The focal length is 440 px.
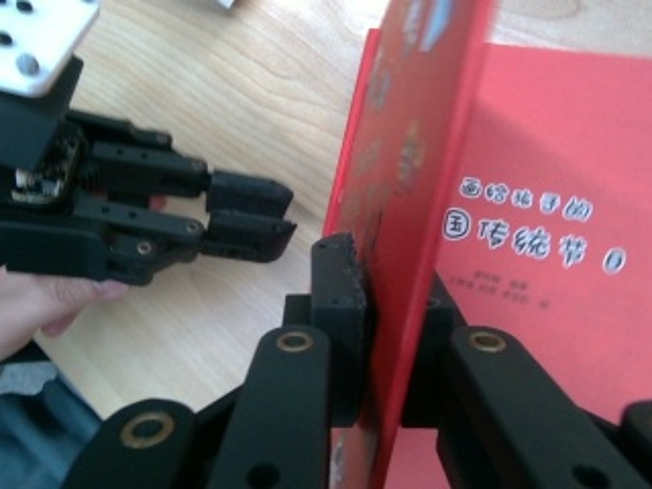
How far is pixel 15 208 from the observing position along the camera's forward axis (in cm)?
16.2

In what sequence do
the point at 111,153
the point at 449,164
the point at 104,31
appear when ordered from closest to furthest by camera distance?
the point at 449,164 → the point at 111,153 → the point at 104,31

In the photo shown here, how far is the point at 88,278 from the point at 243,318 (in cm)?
10.0

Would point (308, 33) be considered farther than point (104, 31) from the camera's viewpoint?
No

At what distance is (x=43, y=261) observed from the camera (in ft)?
0.55

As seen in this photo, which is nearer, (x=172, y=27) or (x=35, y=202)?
(x=35, y=202)

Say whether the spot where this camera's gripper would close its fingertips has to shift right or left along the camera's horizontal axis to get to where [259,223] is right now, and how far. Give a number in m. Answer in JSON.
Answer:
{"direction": "left", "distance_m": 0.039}

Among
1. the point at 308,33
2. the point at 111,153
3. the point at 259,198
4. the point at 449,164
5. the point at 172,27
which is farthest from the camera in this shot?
the point at 172,27

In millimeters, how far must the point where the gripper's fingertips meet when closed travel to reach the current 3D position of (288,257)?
140

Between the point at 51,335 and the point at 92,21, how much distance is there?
16.4 centimetres

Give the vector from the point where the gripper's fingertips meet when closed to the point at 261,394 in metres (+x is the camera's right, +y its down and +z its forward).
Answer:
(-0.017, 0.011, -0.054)

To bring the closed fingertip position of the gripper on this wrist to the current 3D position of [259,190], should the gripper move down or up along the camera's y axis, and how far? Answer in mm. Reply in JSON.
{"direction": "up", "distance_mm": 35}

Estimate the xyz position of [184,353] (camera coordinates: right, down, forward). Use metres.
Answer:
(-0.088, 0.068, 0.275)

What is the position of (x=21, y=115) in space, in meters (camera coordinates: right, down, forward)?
(-0.098, -0.042, 0.142)

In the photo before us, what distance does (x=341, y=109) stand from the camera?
237mm

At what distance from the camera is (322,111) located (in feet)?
0.79

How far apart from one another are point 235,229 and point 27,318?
4.43 inches

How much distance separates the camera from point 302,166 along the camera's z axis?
9.67 inches

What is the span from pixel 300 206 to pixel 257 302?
6.1 cm

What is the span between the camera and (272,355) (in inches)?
2.61

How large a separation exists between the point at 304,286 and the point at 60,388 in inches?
10.04

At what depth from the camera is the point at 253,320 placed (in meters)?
0.26

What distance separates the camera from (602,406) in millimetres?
174

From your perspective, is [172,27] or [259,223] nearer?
[259,223]

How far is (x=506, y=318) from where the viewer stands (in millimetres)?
185

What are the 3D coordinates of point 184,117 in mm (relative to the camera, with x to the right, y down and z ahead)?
(-88, -79, 274)

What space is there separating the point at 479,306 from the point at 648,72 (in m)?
0.11
